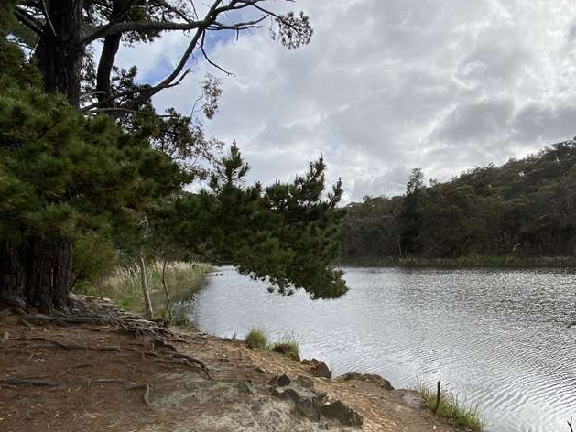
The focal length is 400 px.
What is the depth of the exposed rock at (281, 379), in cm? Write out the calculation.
Endpoints: (269, 382), (291, 382)
True size ≈ 24.2 cm
Size in pixels = 291 - 269 = 22 px
Distance = focal length * true size / size in pixels = 400 * 24.2 / 22 = 440.0 cm
